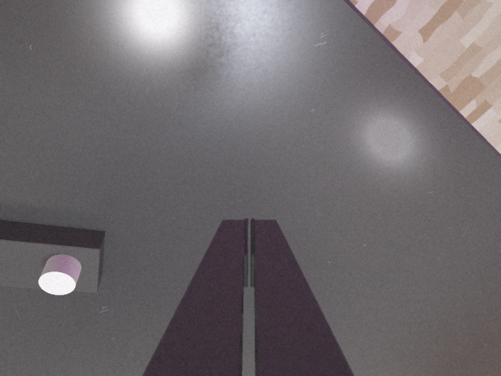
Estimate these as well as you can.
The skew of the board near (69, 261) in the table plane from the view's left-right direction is 15°.
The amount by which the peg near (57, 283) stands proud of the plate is 1.4 cm.
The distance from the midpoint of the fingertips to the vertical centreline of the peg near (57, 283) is 13.7 cm.
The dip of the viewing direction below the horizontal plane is 55°.
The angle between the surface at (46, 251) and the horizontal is 0°.
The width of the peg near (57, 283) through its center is 2.0 cm.
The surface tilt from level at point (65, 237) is 90°.
